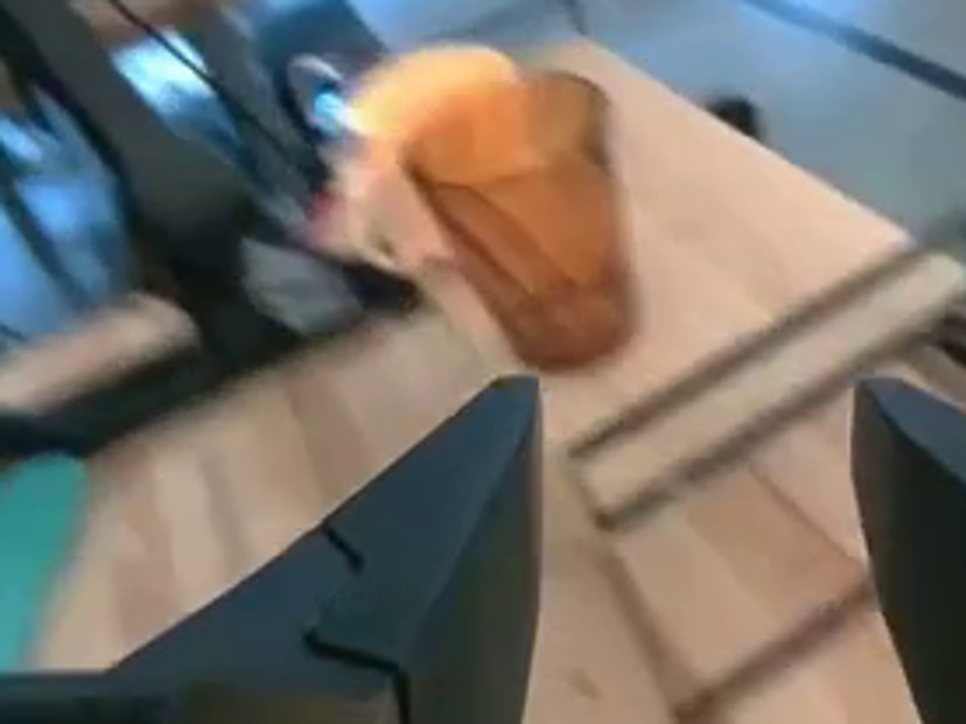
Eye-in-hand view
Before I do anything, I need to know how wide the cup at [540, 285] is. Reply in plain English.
About 0.073 m.
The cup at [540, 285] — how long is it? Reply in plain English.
I'd put the cup at [540, 285] at 0.127 m.
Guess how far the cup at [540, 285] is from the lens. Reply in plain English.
About 0.477 m from the camera.
